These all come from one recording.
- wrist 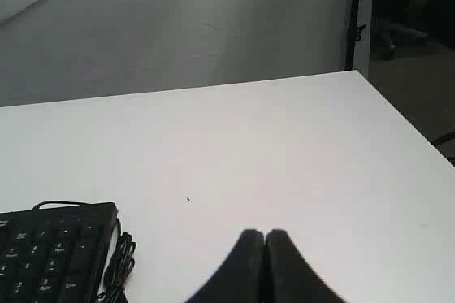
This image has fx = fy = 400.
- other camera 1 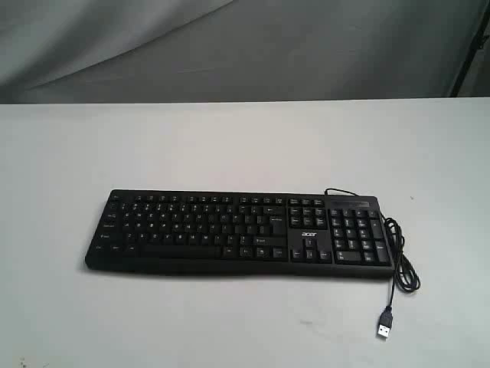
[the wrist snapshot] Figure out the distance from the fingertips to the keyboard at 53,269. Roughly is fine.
237 mm.
